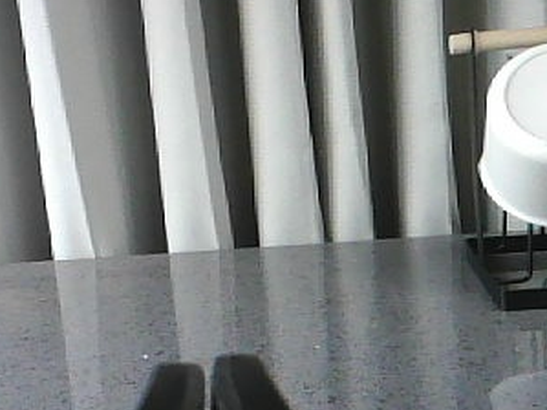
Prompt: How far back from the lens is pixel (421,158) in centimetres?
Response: 79.2 cm.

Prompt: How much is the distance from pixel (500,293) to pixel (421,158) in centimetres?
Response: 20.5 cm.

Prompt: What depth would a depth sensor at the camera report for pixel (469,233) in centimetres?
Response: 80.6 cm.

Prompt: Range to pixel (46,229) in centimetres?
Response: 86.2 cm.

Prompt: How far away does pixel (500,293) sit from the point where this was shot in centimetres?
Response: 61.4 cm.

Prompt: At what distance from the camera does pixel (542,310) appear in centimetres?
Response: 60.6 cm.

